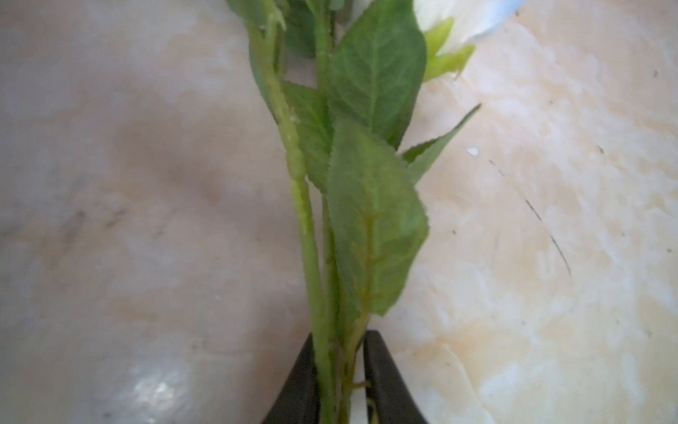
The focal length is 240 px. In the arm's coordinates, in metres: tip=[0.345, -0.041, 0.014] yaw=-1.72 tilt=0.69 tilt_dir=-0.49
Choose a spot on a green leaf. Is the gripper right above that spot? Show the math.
Green leaf: pixel (378, 65)
Going straight down, the gripper lands at: (343, 344)
Gap right in the image: about 0.001 m
Gap up in the image: about 0.087 m
Image right, in the arm's axes = (cos(yaw), sin(yaw)) = (cos(-1.72), sin(-1.72)) = (-0.149, -0.989)
Image up, in the arm's axes = (-sin(yaw), cos(yaw)) = (0.989, -0.149)
Move = gap right * image right + gap up * image up = 0.001 * (-0.149, -0.989) + 0.087 * (0.989, -0.149) = (0.086, -0.014) m
Goal = tip + move = (0.345, -0.041) + (0.086, -0.014) = (0.431, -0.055) m
Length of the move = sqrt(0.086^2 + (-0.014)^2) = 0.087 m
Lined up (within 0.02 m)? 0.087 >= 0.02, so no
